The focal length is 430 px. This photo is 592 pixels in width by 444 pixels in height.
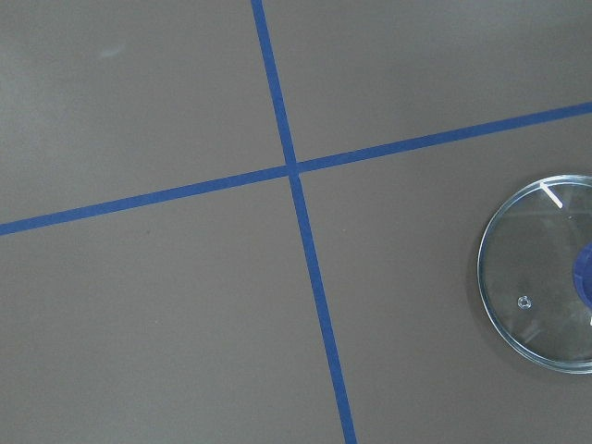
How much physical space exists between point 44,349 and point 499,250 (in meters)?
0.416

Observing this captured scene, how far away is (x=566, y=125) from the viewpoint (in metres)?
0.394

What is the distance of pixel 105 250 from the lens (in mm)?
388

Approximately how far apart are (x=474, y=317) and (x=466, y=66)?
23.1 centimetres

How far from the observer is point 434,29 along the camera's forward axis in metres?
0.401

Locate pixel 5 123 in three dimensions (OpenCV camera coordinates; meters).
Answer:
(-0.270, -0.093, 0.396)

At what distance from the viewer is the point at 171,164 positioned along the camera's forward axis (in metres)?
0.393

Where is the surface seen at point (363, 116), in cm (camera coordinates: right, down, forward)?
(6.3, -9.9, 39.5)

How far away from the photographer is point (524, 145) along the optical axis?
39.3 centimetres

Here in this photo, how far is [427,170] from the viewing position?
1.286 feet

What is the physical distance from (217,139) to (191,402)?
0.237m

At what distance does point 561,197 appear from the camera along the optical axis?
0.383 m

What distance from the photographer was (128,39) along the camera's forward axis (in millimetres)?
401

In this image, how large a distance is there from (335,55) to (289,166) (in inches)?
4.44

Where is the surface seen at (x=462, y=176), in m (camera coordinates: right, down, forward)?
(0.151, -0.043, 0.392)

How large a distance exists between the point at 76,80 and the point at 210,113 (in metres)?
0.130

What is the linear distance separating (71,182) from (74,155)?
25 millimetres

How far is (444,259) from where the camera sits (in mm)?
387
